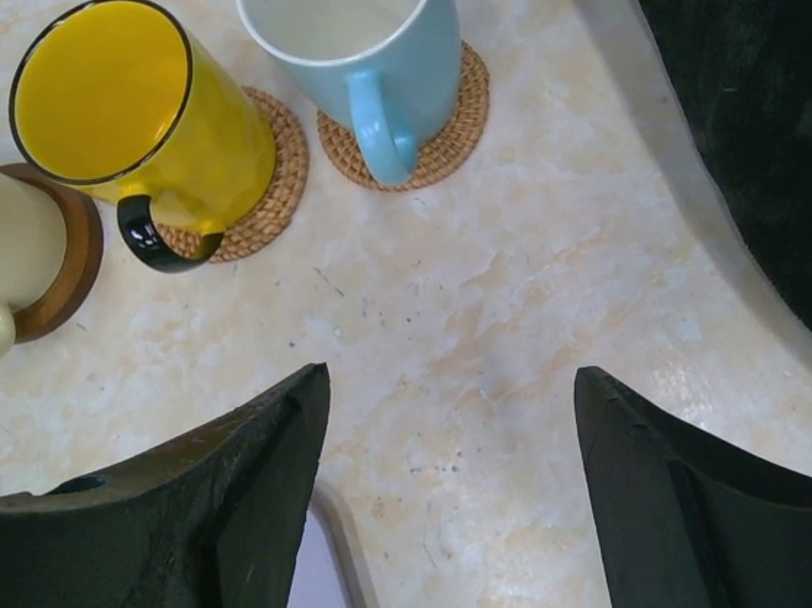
Is the blue mug at pixel (354, 18) positioned less than 0.1 m from the arm's fingertips? Return a boolean. -> false
how far is the yellow mug at pixel (124, 111) in front of gripper along the direction its pointing -> approximately 0.186 m
how far ahead along the gripper direction is the tan coaster at pixel (442, 155) -> approximately 0.176 m
The yellow mug at pixel (124, 111) is on the left or the right of the end effector? -> left
